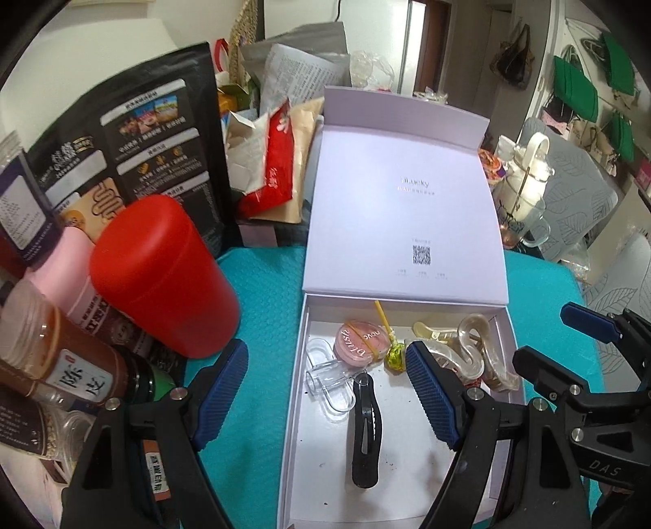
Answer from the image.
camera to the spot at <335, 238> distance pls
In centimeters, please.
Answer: 23.7 cm
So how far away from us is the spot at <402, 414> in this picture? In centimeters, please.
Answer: 21.0 cm
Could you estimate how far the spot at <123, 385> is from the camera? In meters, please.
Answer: 0.143 m
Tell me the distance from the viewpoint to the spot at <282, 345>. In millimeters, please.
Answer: 253 mm
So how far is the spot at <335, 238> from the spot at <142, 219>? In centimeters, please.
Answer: 17.3 cm
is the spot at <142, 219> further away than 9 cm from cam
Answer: Yes
